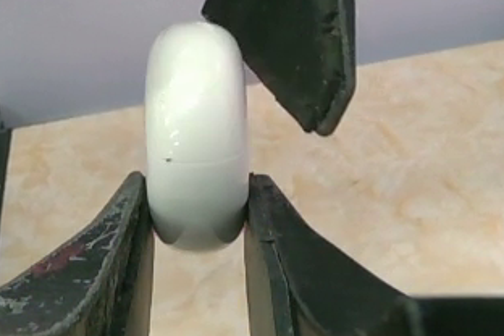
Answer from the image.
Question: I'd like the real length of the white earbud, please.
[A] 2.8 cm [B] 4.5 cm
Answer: B

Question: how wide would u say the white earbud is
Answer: 1.9 cm

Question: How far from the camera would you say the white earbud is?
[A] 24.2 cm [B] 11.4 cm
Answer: B

